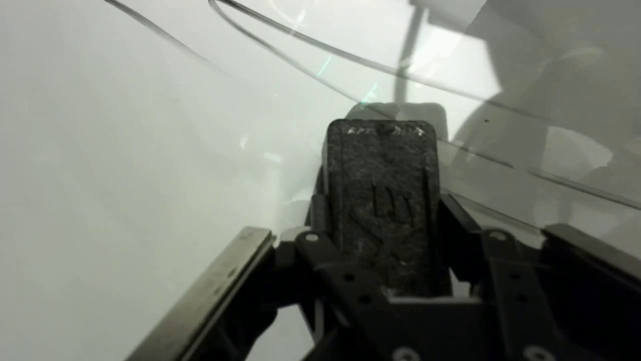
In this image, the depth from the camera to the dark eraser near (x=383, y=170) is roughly 0.16 metres.
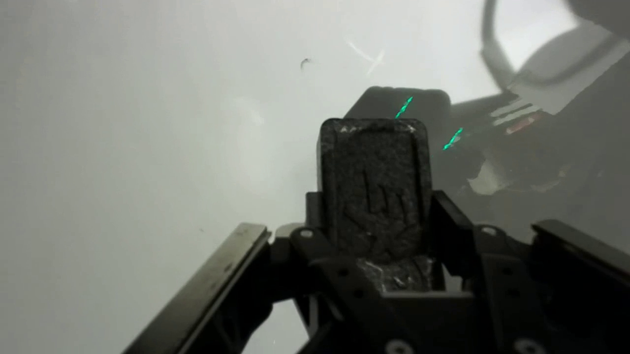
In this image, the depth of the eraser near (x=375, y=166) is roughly 0.16 metres.
